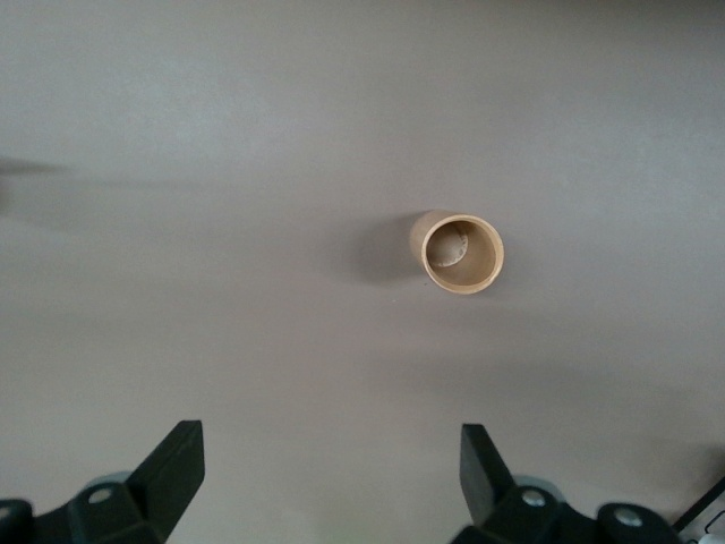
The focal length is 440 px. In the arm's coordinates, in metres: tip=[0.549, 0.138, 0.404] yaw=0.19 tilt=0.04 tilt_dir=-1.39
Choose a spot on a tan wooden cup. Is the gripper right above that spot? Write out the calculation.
Tan wooden cup: at (457, 248)
Where the gripper would land: (354, 271)
Offset right in the image: about 0.128 m
Offset up in the image: about 0.030 m
Image right, in the arm's axes = (cos(yaw), sin(yaw)) = (cos(0.19), sin(0.19)) = (0.982, 0.189)
Image up, in the arm's axes = (-sin(yaw), cos(yaw)) = (-0.189, 0.982)
Move = offset right * image right + offset up * image up = 0.128 * (0.982, 0.189) + 0.030 * (-0.189, 0.982) = (0.120, 0.054) m
Goal = tip + move = (0.549, 0.138) + (0.120, 0.054) = (0.669, 0.192) m
Distance to move = sqrt(0.120^2 + 0.054^2) = 0.132 m
Lined up (within 0.02 m)? 0.132 >= 0.02, so no
